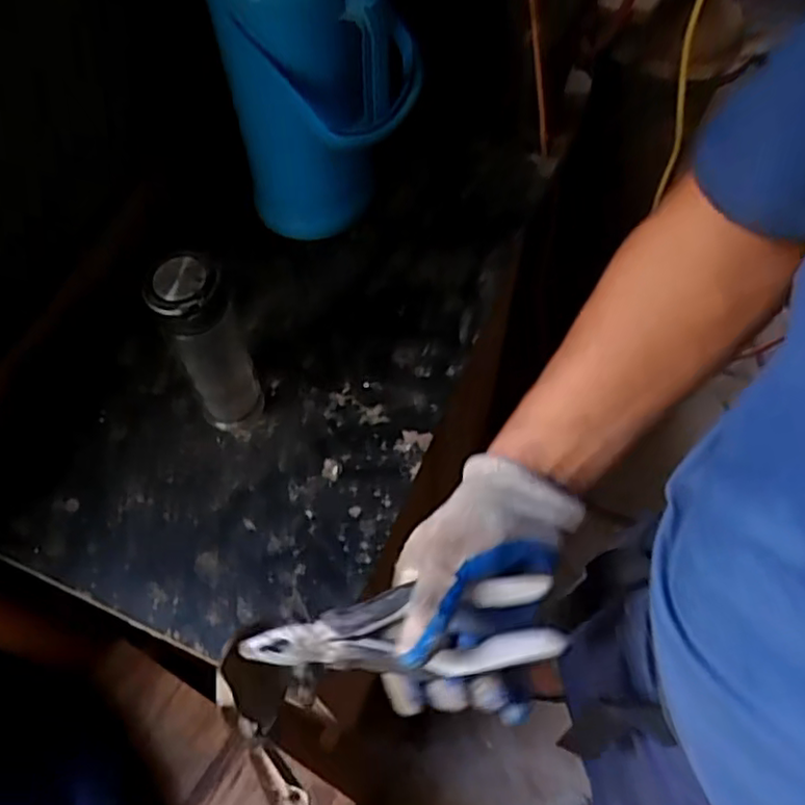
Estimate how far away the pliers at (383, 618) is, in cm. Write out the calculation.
Edges: (240, 657), (552, 628)
Physical size parallel to the image plane: about 19.4 cm
Size in pixels = sqrt((552 - 240)^2 + (657 - 628)^2) = 313 px
Focal length: about 690 px
Distance from the camera = focal length * physical size / size in pixels = 690 * 19.4 / 313 = 42.8 cm
